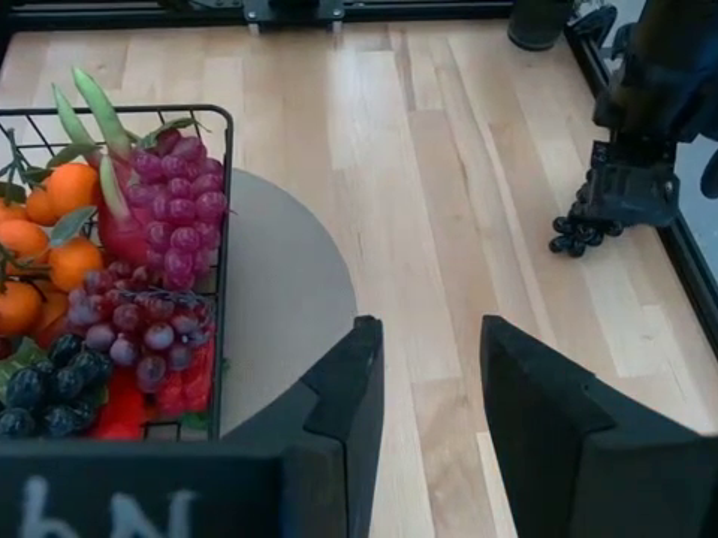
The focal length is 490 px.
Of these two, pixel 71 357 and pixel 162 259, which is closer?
pixel 71 357

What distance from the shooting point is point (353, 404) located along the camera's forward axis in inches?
2.75

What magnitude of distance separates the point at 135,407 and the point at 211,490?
1.054 feet

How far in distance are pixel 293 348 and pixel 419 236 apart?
0.552ft

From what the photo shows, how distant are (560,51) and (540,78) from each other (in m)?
0.067

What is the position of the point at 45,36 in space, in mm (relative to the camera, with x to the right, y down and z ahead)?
(-394, -293, 612)

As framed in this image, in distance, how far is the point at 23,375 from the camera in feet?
0.850

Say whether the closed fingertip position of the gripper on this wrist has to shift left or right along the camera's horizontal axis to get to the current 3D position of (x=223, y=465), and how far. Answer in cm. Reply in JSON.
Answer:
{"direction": "left", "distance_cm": 2.3}

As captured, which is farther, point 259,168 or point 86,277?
point 259,168

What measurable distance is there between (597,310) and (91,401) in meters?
0.423

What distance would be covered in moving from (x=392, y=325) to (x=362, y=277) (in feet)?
0.183

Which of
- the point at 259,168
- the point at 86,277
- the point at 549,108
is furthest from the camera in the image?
the point at 549,108

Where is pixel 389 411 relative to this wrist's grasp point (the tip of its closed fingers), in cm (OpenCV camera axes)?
(1.3, 10.1, 29.6)

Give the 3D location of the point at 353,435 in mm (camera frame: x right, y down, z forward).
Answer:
(-1, 23, 68)

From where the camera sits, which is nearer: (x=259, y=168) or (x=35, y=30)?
(x=259, y=168)

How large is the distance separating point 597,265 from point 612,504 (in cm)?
47.8

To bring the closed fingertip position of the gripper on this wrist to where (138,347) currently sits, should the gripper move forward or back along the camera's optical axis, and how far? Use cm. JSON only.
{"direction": "forward", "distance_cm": 20.8}

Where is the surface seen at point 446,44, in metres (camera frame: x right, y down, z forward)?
(0.117, -0.298, 0.635)

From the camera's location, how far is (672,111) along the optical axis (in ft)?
1.095

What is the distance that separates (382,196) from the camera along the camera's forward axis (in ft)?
1.678

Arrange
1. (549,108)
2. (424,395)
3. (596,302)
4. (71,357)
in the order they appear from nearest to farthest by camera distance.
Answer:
(71,357) < (424,395) < (596,302) < (549,108)

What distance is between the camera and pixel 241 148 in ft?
1.756

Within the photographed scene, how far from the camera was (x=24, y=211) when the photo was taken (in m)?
0.380

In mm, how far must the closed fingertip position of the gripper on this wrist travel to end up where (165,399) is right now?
285

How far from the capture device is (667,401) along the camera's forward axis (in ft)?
1.366

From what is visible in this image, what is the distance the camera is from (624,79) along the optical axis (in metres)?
0.339

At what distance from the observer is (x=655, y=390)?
42.1 cm
